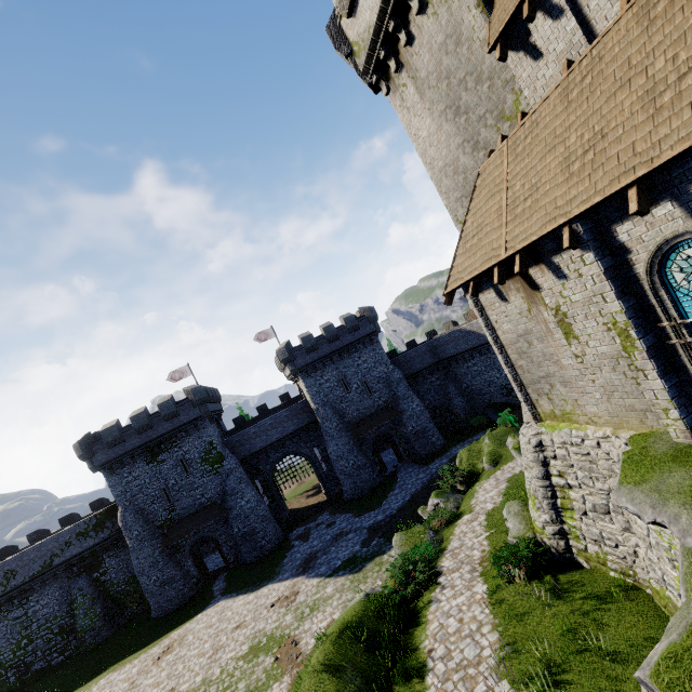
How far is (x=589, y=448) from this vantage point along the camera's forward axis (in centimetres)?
1019

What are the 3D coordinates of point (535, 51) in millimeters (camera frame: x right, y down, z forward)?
(5527, -8582, 10078)

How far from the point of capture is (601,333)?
28.8ft

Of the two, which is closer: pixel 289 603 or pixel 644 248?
pixel 644 248

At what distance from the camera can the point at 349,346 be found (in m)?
37.7

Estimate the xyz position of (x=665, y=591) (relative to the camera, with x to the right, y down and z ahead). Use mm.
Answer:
(8008, 6165, 8672)

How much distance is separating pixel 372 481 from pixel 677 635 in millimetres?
32456

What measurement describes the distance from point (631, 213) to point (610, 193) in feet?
2.05

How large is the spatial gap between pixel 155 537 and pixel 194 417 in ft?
35.8

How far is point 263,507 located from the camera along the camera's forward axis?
1332 inches

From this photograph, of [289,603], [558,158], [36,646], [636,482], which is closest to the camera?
[636,482]

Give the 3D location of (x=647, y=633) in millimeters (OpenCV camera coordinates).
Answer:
(7445, 7098, 8555)

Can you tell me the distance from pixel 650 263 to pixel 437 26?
1172 centimetres

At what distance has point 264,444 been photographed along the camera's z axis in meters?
37.3

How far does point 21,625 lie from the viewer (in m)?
31.0

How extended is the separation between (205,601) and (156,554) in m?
6.26

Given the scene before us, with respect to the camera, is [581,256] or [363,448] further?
[363,448]

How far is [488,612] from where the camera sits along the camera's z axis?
11.2 metres

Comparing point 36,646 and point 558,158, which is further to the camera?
point 36,646

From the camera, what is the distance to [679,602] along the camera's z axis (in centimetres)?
821

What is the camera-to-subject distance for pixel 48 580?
105ft

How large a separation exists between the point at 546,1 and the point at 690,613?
13.7 m

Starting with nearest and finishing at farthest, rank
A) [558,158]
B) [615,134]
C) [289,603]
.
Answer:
[615,134]
[558,158]
[289,603]
